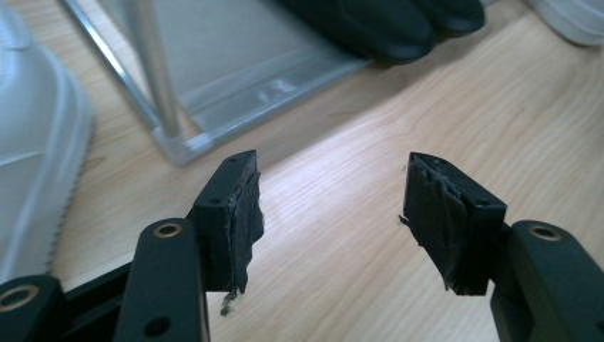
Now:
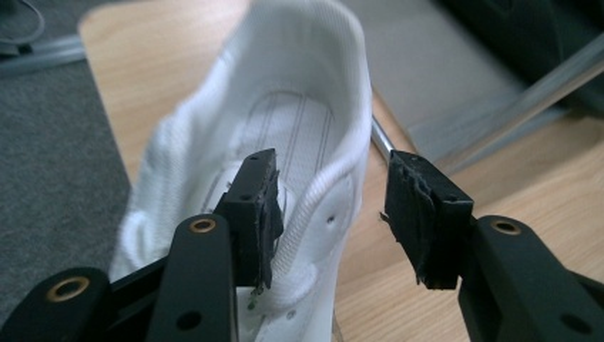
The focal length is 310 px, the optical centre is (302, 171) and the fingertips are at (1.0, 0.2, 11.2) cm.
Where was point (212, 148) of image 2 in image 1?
out of view
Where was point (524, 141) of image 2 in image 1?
[324, 95]
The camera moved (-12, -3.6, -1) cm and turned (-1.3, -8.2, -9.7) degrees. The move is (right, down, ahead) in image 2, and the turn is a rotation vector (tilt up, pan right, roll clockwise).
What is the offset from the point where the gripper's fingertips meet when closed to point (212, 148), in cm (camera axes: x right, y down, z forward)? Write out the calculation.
In image 1: out of view, so can't triangulate
Depth by eye ≈ 18.2 cm
Right of the camera = (x - centre x) * depth / focal length = (212 - 302) * 18.2 / 310 = -5.3 cm
Down from the camera = (y - centre y) * depth / focal length = (148 - 171) * 18.2 / 310 = -1.4 cm
From the fingertips = (right, down, depth) - fingertips = (-5.3, -1.4, 18.2) - (1.0, 0.2, 11.2) = (-6.3, -1.6, 7.0) cm
Between the fingers? no
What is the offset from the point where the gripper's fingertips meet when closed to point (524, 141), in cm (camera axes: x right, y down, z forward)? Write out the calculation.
In image 1: (324, 95)
Lens distortion: small
Corrected for the turn = (324, 95) rotated by (1.3, 8.2, 9.7) degrees = (383, 94)
Shift in x = 383 - 524 = -141 px
Pixels from centre = 383 - 302 = 81 px
Depth = (focal length * move right - pixels from centre * move ahead) / shift = (310 * (-12) - 81 * (-1)) / (-141) = (-3720 - (-81)) / (-141) = -3639 / (-141) = 25.8 cm
Right of the camera ≈ 18.7 cm
Down from the camera ≈ -2.5 cm
From the fingertips = (right, down, depth) - fingertips = (18.7, -2.5, 25.8) - (1.0, 0.2, 11.2) = (17.7, -2.7, 14.6) cm
Between the fingers? no
